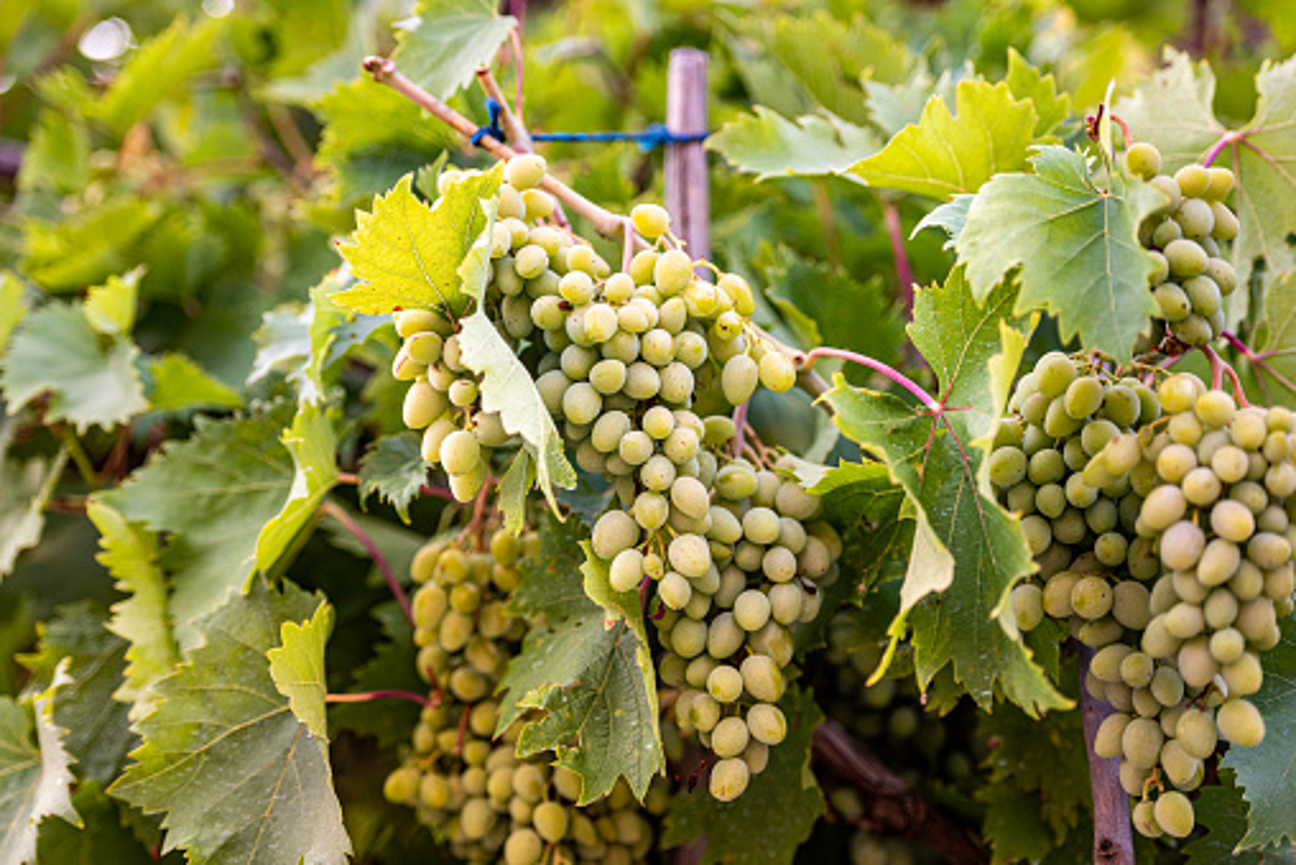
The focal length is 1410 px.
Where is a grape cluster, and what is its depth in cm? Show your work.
Pixel: (1187, 246)
Edge pixels: (1149, 144), (1202, 343)
Size in pixels = sqrt((1202 - 1149)**2 + (343 - 144)**2) = 206 px
Physical size ~ 8.3 cm
Distance from the camera = focal length * physical size / size in pixels = 1410 * 8.3 / 206 = 56.8 cm
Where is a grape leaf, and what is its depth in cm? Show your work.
Pixel: (955, 496)
Edge pixels: (935, 292), (986, 705)
Size in pixels = sqrt((986 - 935)**2 + (705 - 292)**2) = 416 px
Physical size ~ 16.8 cm
Distance from the camera = focal length * physical size / size in pixels = 1410 * 16.8 / 416 = 56.9 cm
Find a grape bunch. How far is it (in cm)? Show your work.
Pixel: (728, 603)
Edge pixels: (725, 460), (730, 799)
Size in pixels = sqrt((730 - 725)**2 + (799 - 460)**2) = 339 px
Physical size ~ 14.2 cm
Distance from the camera = focal length * physical size / size in pixels = 1410 * 14.2 / 339 = 59.1 cm
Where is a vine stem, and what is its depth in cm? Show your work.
Pixel: (491, 144)
Edge pixels: (366, 59), (646, 246)
Size in pixels = sqrt((646 - 366)**2 + (246 - 59)**2) = 337 px
Physical size ~ 15.7 cm
Distance from the camera = focal length * physical size / size in pixels = 1410 * 15.7 / 337 = 65.7 cm
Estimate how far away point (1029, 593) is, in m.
0.568
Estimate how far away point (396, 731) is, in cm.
78.7
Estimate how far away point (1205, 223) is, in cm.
57.4
